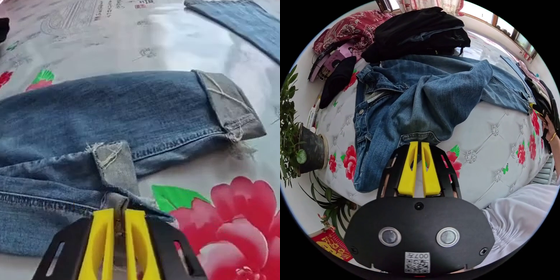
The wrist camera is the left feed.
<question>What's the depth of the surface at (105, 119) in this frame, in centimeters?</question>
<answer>Around 27 centimeters</answer>
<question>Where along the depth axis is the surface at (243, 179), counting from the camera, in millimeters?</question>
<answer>Around 222 millimeters</answer>
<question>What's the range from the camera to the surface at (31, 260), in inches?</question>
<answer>Around 7 inches</answer>
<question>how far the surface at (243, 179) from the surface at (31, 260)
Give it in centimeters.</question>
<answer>Around 27 centimeters</answer>
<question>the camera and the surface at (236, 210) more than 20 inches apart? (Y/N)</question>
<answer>N</answer>
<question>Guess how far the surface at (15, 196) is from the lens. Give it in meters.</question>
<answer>Around 0.20 meters</answer>
